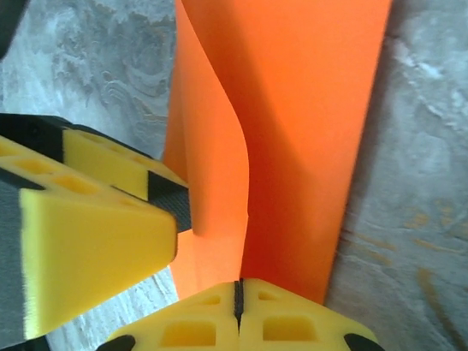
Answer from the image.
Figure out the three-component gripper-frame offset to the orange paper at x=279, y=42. Move the gripper 1.2cm right, 6.5cm up and 3.3cm forward.
